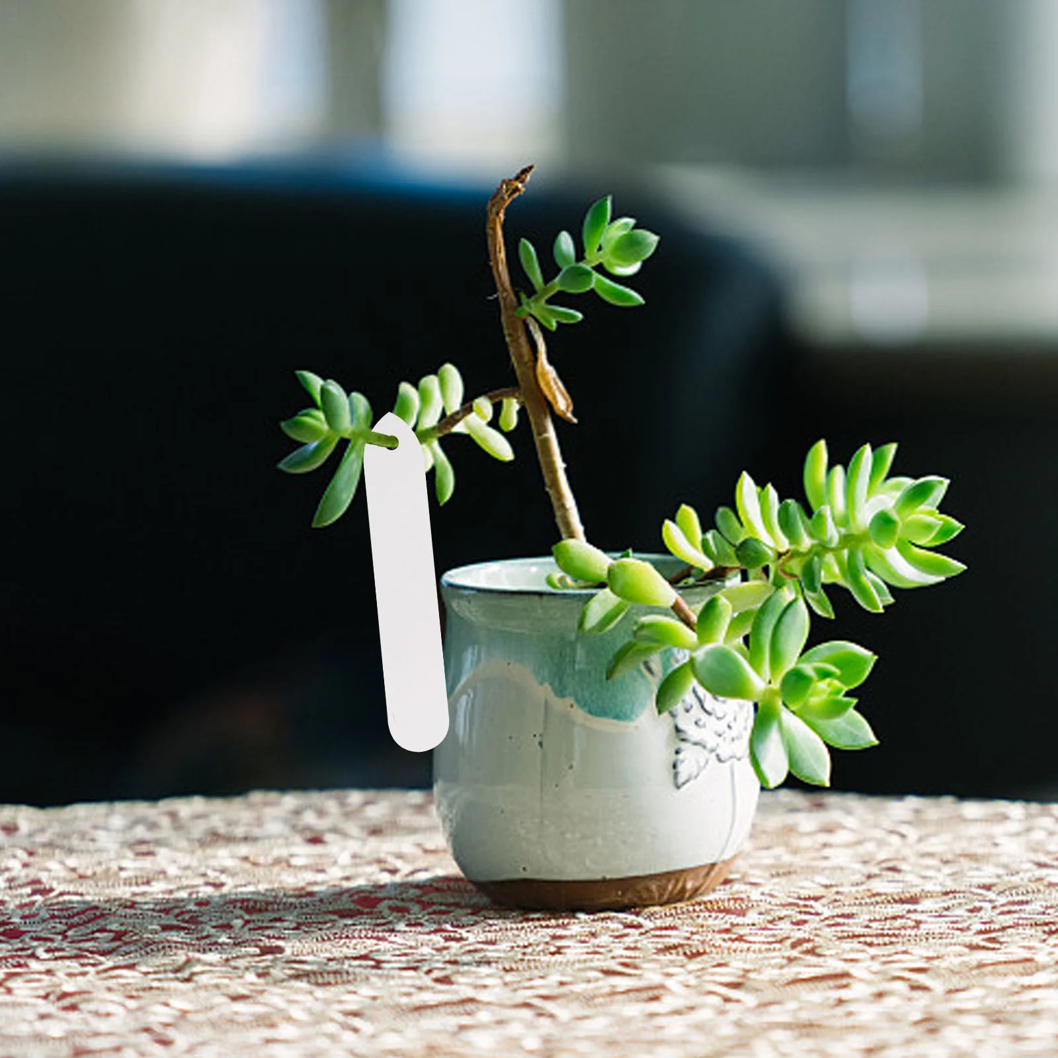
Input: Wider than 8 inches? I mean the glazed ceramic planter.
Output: no
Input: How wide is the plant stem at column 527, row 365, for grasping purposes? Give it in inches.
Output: 0.2 inches
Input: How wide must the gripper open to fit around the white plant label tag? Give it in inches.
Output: 0.5 inches
